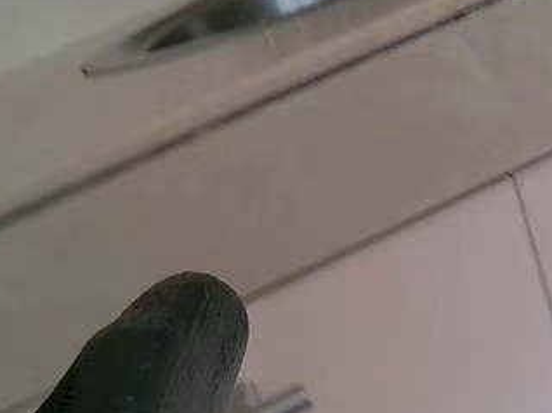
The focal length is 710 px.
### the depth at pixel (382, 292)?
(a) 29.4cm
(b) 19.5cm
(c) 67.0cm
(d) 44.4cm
a

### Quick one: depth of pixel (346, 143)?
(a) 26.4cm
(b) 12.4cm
a

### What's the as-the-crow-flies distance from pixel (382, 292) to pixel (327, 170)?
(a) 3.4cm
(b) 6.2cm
b

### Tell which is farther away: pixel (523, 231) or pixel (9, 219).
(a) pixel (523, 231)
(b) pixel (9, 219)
a

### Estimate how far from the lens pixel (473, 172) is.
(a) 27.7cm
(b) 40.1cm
a

